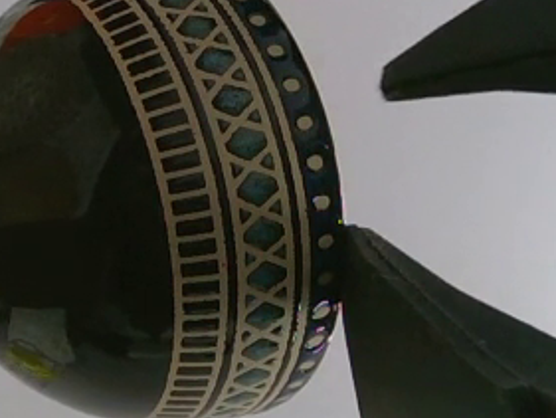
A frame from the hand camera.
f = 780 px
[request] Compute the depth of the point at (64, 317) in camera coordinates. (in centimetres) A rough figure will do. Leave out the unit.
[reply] 13
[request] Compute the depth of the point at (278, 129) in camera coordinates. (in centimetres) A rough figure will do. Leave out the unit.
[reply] 14
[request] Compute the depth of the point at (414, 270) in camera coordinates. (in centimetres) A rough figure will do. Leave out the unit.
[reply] 12
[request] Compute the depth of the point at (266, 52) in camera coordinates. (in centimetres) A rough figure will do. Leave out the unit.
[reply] 14
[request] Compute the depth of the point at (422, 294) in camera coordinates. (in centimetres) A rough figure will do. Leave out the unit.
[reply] 11
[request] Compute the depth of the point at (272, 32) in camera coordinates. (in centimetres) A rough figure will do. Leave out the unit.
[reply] 14
